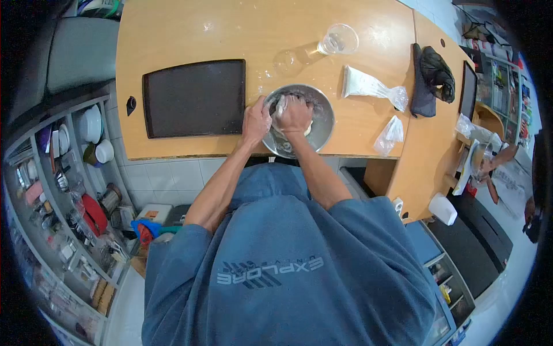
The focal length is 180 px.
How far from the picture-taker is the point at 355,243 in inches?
9.01

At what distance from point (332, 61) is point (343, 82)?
0.078 meters

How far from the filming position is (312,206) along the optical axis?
353 mm

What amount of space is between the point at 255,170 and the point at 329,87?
358 millimetres

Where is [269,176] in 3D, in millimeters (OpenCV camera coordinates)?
(-19, 6, 511)

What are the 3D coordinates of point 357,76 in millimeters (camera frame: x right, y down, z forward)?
(251, -301, 446)

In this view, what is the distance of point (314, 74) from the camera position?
18.99 inches

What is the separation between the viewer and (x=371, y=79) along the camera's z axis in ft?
1.485

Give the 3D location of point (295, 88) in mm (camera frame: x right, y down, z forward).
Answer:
(55, -247, 466)

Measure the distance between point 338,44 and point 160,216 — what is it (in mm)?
1747

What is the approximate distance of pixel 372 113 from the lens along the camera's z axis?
554mm

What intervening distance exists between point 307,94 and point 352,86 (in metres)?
0.150

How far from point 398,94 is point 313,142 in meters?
0.364

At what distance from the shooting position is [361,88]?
46.2 cm

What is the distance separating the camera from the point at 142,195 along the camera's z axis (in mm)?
1360

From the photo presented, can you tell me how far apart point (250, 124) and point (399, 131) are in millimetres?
565

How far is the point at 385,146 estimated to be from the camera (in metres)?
0.596

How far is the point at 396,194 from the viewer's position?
76.3 centimetres
